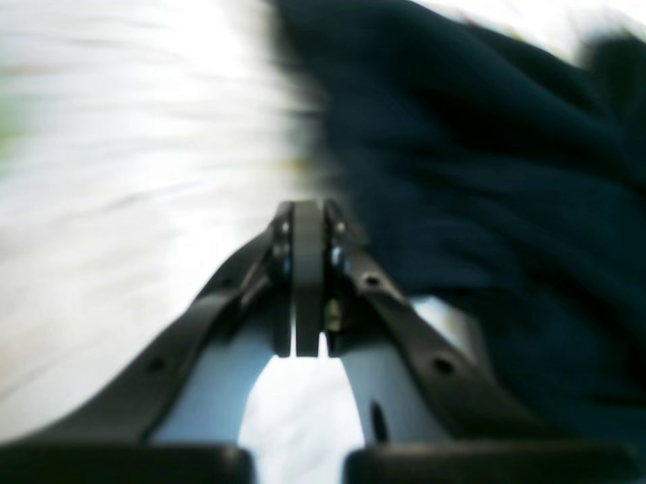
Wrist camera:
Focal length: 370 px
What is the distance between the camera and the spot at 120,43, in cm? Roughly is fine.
21 cm

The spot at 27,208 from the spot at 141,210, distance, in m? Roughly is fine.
0.05 m

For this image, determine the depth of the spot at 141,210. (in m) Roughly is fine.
0.18 m

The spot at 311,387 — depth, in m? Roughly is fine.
0.17 m

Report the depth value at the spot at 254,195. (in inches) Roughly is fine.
8 in

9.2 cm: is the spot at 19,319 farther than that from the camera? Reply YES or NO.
YES

